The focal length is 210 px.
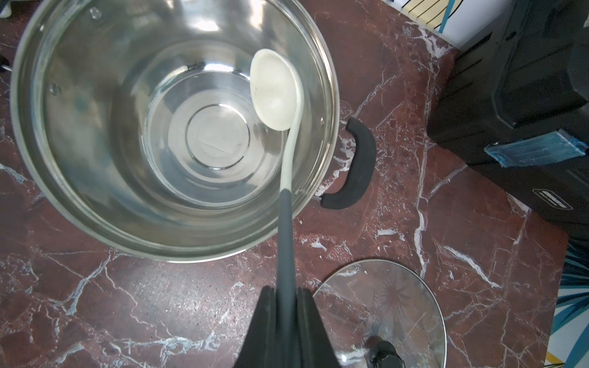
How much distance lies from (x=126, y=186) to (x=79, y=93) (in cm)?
9.1

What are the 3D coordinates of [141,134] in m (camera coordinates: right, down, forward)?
(-0.190, -0.055, 0.266)

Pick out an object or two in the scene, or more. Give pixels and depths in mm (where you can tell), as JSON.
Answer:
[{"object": "glass lid", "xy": [398, 302]}, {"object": "spoon", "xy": [274, 93], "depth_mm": 220}]

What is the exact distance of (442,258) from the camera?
34.0 centimetres

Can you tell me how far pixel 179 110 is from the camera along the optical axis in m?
0.28

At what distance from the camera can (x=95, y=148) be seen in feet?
0.66

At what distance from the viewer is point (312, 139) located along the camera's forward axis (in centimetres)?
21.4

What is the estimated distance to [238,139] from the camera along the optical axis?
0.30 m

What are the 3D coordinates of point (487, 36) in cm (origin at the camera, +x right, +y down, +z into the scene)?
(30.2, -20.5, 31.3)

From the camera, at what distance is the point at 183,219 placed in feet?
0.74

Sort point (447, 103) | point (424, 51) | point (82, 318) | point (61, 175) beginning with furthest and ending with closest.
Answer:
point (424, 51) > point (447, 103) > point (82, 318) > point (61, 175)

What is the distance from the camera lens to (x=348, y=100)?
0.33 meters

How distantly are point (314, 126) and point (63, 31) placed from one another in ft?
0.77

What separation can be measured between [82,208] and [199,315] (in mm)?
187

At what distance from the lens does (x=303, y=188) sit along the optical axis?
19.5 centimetres

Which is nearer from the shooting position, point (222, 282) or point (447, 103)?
point (222, 282)

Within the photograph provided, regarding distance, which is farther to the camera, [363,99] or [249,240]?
[363,99]

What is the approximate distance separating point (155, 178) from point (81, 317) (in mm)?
178
